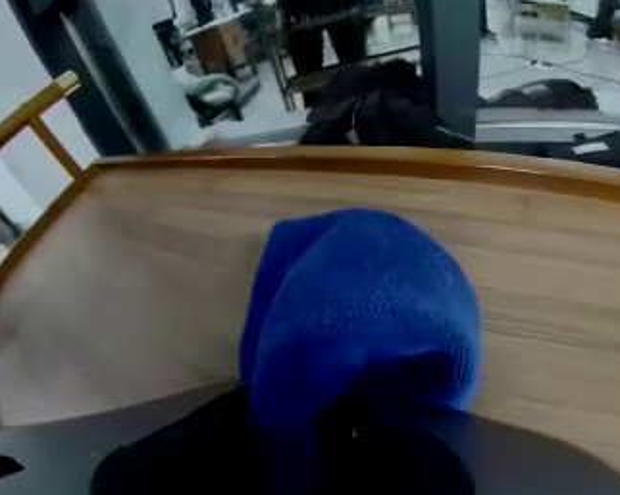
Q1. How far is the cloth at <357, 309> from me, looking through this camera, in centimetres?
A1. 8.4 cm

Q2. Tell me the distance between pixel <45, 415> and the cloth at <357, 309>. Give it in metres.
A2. 0.204 m

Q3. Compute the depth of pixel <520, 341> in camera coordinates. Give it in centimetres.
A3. 9.8 cm

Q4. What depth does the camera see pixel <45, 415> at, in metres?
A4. 0.128 m

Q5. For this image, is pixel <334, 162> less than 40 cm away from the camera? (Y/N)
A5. Y

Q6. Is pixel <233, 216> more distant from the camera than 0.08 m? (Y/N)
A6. Y

